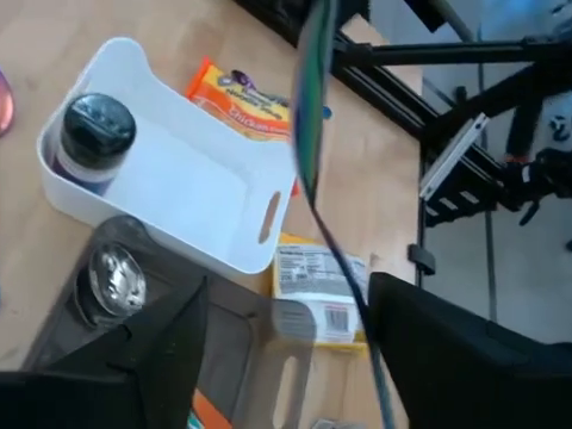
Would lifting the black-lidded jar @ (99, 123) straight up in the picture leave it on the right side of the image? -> no
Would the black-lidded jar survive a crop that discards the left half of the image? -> no
